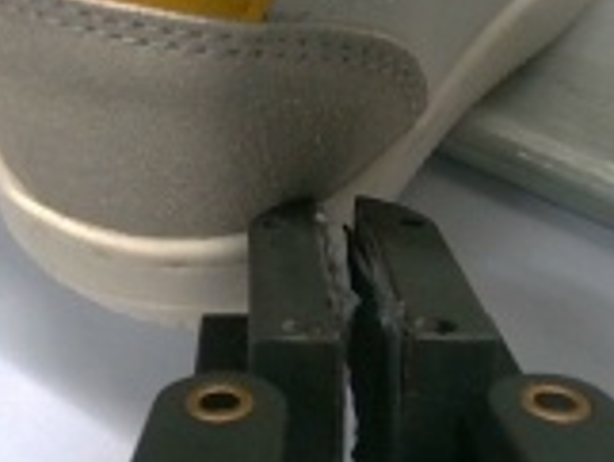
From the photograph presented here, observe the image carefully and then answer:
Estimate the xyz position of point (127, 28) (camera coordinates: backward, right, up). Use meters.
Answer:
(-0.095, -0.021, 0.024)

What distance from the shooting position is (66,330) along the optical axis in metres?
0.146

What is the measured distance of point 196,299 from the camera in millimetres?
104

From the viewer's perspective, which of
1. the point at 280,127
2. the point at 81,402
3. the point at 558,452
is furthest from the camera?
the point at 81,402

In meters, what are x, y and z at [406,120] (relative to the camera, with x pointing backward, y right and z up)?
(-0.099, 0.012, 0.013)

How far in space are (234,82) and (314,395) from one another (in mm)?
33

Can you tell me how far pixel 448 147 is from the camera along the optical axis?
157 millimetres

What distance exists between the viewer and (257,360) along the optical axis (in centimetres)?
7.4

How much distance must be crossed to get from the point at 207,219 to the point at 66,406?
0.060m

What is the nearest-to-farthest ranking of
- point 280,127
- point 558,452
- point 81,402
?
point 558,452, point 280,127, point 81,402

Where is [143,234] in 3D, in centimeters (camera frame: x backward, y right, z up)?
(-9.7, -1.9, 0.0)

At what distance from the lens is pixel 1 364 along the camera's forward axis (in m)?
0.143

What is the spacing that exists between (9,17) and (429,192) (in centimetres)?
8.3

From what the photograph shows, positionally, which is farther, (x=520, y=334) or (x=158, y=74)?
(x=520, y=334)

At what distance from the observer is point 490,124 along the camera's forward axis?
0.157 m

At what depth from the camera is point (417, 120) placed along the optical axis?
0.337 ft

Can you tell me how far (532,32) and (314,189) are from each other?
0.238ft

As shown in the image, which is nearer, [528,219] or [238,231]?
[238,231]

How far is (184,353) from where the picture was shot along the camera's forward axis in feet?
0.465

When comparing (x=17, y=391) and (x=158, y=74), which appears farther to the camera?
(x=17, y=391)

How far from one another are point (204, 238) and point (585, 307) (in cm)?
7.3

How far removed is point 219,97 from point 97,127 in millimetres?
27

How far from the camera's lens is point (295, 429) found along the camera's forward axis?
7.5 cm
